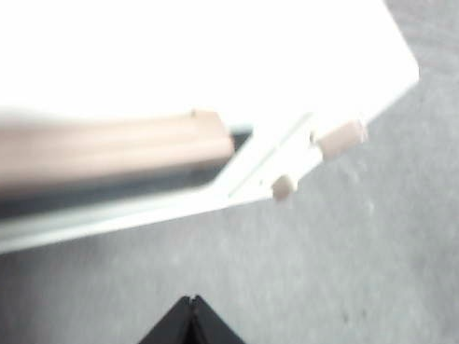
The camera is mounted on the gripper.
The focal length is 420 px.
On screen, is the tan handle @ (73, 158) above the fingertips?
Yes.
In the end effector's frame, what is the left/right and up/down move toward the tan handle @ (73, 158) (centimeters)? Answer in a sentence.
Move the gripper 5.1cm to the left and 3.4cm up.
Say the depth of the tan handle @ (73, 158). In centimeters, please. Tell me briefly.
About 18.4cm from the camera.
